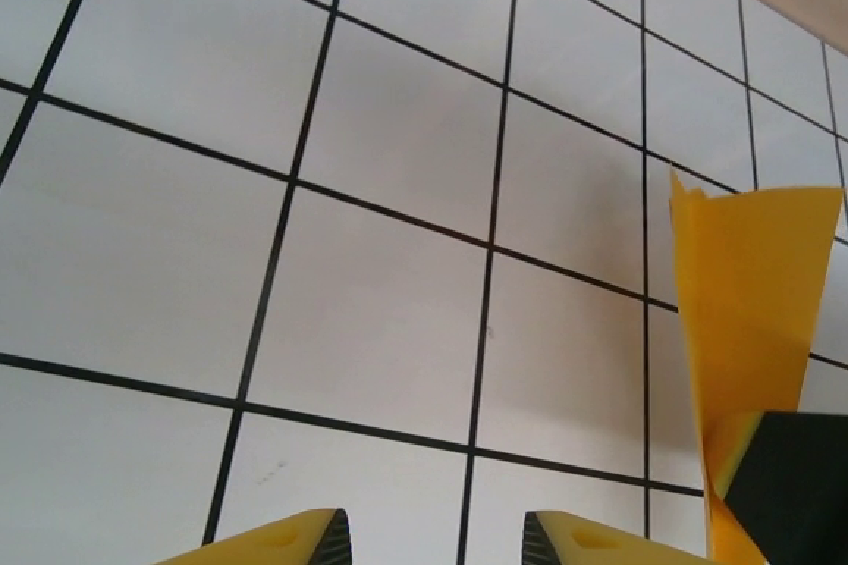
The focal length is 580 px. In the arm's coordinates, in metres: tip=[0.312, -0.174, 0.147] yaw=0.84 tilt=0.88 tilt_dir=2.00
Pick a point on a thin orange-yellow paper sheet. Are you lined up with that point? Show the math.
Thin orange-yellow paper sheet: pixel (751, 251)
Where the gripper would land if lowered vertically: (268, 525)
Error right in the image ≈ 0.158 m
Error up in the image ≈ 0.103 m
Image right, in the arm's axes = (cos(yaw), sin(yaw)) = (cos(0.84), sin(0.84)) = (0.667, 0.745)
Image up, in the arm's axes = (-sin(yaw), cos(yaw)) = (-0.745, 0.667)
Move = error right × image right + error up × image up = 0.158 × (0.667, 0.745) + 0.103 × (-0.745, 0.667) = (0.029, 0.186) m
New position = tip + move = (0.312, -0.174) + (0.029, 0.186) = (0.341, 0.012) m
Distance to move = √(0.029² + 0.186²) = 0.188 m
Lined up (within 0.02 m)? 0.188 ≥ 0.02, so no
